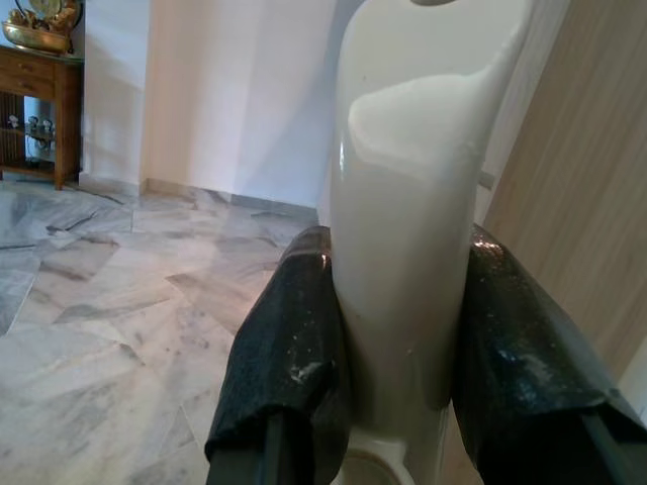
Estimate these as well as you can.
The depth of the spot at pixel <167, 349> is 124.3 centimetres.
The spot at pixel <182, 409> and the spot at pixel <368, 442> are 112.4 centimetres apart.
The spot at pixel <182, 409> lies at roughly 104.5 centimetres from the camera.
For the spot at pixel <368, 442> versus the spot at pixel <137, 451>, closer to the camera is the spot at pixel <368, 442>.
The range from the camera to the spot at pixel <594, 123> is 68.5 centimetres.
